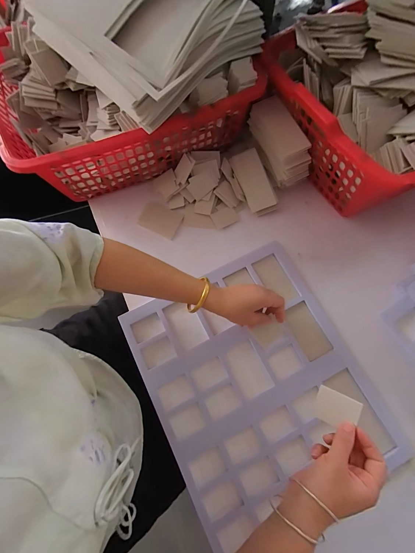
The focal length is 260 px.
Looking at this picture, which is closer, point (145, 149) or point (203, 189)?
point (145, 149)

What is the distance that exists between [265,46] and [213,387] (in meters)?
0.645

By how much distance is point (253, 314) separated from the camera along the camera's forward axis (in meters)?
0.411

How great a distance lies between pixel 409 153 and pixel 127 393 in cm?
62.0

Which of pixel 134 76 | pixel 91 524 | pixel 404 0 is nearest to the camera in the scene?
pixel 91 524

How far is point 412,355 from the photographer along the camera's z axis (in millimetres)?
429

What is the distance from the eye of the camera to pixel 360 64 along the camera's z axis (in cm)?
44.1

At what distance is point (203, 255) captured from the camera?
0.525m

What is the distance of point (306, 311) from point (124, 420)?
36.3cm

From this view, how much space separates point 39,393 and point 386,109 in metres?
0.640

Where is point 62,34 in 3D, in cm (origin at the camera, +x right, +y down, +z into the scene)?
(-23.4, -39.3, 41.4)

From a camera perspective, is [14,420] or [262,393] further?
[262,393]

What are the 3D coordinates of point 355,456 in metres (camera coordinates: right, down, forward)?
(0.189, 0.230, 0.325)

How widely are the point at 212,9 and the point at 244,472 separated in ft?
2.353

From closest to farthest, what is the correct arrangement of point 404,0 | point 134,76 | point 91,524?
point 91,524
point 134,76
point 404,0

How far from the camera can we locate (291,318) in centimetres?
47.9

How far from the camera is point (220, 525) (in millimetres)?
390

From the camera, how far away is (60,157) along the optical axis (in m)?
0.405

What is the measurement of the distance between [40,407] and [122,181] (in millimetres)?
448

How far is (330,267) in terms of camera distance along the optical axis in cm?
50.0

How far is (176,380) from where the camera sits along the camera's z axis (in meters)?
0.450

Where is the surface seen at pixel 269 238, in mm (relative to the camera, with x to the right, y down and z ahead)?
(128, -79, 532)
